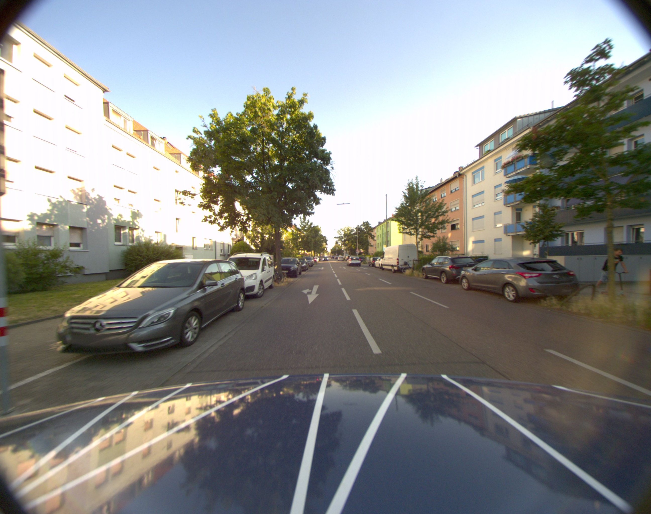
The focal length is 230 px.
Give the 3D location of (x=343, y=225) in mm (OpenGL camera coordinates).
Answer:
(5186, 10434, -69802)

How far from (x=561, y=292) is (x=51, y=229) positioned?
72.2 feet

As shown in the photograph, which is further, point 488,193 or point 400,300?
point 488,193

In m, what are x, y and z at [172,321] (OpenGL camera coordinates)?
(-2.51, -1.00, -3.73)

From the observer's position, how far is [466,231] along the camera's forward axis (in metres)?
30.0

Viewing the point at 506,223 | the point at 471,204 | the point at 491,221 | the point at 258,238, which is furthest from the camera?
the point at 258,238

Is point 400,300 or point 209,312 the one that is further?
point 400,300

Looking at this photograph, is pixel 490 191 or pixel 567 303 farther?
pixel 490 191

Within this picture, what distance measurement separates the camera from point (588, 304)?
6.43 m

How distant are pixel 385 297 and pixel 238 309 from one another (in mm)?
5228

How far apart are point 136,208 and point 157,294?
17845 mm

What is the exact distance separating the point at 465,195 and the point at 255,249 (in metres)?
31.6

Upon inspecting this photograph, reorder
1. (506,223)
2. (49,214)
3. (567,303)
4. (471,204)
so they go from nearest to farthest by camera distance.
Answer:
(567,303) < (49,214) < (506,223) < (471,204)

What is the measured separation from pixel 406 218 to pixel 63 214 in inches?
822

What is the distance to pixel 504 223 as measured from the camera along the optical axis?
2351 centimetres

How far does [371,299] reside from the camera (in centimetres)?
818

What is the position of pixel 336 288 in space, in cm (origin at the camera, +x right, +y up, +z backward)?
(47, -144, -1141)

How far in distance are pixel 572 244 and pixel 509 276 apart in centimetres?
1865

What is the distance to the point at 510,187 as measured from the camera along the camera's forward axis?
7621 millimetres

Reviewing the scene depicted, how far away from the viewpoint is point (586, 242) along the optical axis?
17.1 meters

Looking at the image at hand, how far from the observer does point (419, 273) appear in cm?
1714

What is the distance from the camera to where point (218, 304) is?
207 inches

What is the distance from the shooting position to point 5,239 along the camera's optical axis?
1074 cm
